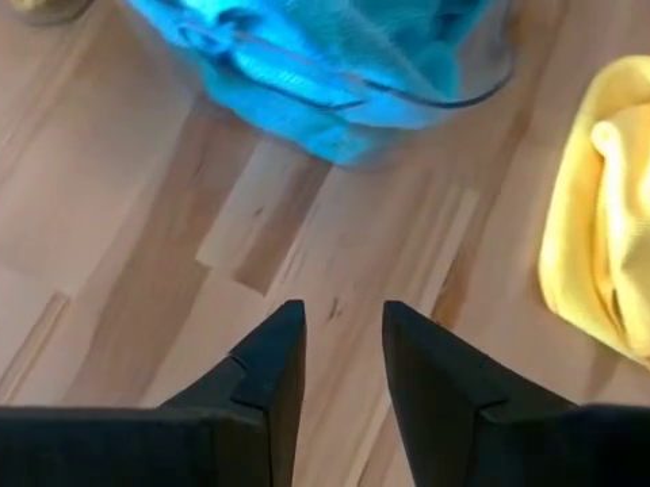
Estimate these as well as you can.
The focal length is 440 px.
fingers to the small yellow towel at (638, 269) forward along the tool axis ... 0.125 m.
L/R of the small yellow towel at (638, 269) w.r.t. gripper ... Right.
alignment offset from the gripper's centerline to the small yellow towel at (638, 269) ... Right by 0.171 m / down by 0.038 m.
